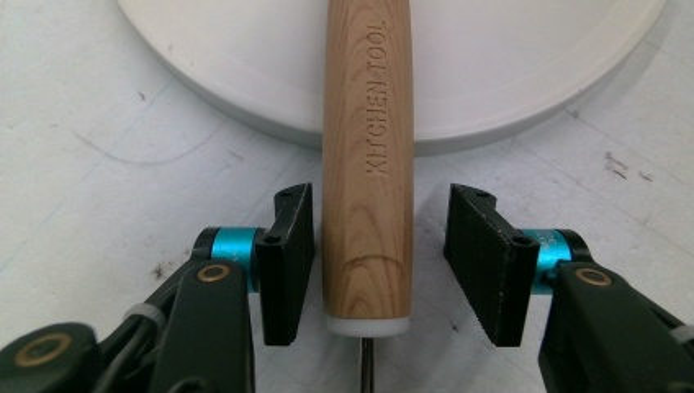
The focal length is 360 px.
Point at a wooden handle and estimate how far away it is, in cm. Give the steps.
Position in the image: (367, 131)
Edge pixels: (324, 159), (411, 159)
Size in the image = 411 − 324 = 87 px
Physical size ≈ 1.9 cm
Distance = focal length × physical size / size in the image = 360 × 1.9 / 87 = 7.9 cm
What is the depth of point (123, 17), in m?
0.125
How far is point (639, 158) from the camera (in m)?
0.114
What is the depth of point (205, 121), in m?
0.117
